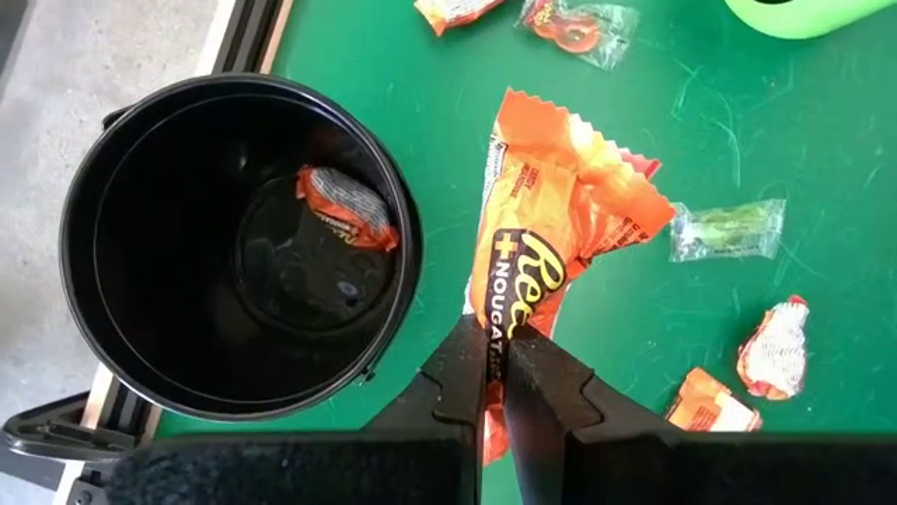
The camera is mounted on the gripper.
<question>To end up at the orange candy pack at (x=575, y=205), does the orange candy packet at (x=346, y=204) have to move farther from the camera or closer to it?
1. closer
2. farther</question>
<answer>1.</answer>
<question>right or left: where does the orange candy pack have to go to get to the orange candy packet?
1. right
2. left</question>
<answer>2.</answer>
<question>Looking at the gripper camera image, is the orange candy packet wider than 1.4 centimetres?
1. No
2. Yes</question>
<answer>2.</answer>
